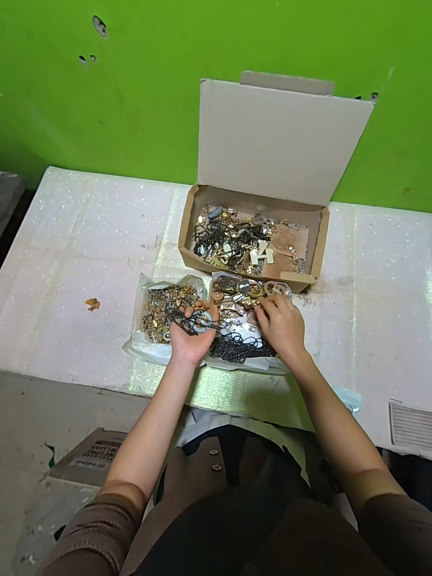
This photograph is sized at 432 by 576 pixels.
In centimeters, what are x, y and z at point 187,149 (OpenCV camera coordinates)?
(-6.9, -33.3, 52.9)

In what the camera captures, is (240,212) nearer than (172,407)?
No

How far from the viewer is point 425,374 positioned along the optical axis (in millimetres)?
494

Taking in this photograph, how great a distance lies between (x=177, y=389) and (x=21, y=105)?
749 millimetres

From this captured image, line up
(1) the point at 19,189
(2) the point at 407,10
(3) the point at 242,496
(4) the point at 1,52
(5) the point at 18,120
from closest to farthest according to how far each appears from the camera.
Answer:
(3) the point at 242,496 → (2) the point at 407,10 → (4) the point at 1,52 → (5) the point at 18,120 → (1) the point at 19,189

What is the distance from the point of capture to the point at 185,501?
0.23 metres

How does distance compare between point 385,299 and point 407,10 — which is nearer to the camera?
point 407,10

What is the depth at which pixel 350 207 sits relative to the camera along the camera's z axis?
2.040 ft

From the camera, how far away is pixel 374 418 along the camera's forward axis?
0.48 m

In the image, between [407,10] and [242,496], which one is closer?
[242,496]

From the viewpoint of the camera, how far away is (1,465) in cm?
108.6

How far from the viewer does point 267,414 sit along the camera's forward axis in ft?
1.64

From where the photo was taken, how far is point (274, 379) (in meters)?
0.52

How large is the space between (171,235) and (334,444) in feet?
1.89

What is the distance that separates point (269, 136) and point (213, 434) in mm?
590

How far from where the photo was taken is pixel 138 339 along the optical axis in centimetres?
48.9

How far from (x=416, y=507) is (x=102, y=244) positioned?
0.77 m

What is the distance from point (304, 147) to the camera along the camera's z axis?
0.44 metres

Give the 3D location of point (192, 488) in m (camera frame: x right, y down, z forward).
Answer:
(-0.028, 0.232, 0.253)

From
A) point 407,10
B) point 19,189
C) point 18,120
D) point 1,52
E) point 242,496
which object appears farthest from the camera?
point 19,189

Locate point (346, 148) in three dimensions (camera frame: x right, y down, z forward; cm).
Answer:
(25.1, -27.0, 42.3)

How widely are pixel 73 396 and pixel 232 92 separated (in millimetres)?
1443

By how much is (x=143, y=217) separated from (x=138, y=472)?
0.59 metres
